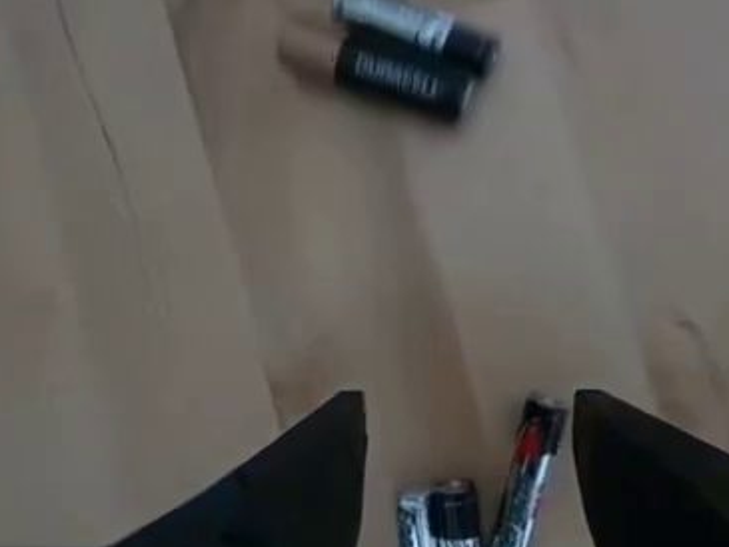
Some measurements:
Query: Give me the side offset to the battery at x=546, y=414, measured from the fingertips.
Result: right by 1 in
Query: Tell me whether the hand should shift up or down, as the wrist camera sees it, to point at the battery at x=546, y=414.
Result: down
